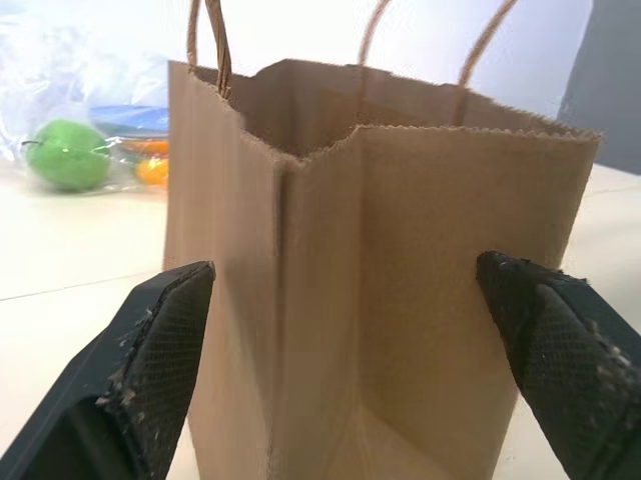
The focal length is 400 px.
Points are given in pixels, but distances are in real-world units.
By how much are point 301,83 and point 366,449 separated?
19.2 centimetres

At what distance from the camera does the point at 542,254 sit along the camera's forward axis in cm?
10.0

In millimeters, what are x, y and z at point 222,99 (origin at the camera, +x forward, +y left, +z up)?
(104, 26, 38)

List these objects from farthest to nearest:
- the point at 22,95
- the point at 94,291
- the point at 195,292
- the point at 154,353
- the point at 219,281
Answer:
the point at 22,95 → the point at 94,291 → the point at 219,281 → the point at 195,292 → the point at 154,353

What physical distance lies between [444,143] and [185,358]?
0.073 metres

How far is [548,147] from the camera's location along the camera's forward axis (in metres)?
0.090

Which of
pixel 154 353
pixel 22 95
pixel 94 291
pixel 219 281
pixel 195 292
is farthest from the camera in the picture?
pixel 22 95

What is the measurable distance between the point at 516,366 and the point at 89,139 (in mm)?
452

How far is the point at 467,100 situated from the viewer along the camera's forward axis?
0.525 ft

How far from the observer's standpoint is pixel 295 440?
95mm

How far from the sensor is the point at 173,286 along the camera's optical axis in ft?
0.252

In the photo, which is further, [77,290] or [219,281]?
[77,290]

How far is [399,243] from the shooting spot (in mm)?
106

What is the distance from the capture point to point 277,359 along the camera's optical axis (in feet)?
0.266

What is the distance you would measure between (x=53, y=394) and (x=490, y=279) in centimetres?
9.0

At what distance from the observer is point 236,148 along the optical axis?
8.4 centimetres

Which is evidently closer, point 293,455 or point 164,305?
point 164,305

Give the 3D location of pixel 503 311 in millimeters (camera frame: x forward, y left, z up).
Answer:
(90, -42, -15)

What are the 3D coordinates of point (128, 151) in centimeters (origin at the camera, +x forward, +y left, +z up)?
(43.5, 21.2, 10.2)

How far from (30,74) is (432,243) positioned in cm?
49.2

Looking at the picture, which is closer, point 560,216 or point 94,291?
point 560,216

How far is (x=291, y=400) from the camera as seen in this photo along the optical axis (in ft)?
0.290

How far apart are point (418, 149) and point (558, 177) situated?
3.4 centimetres
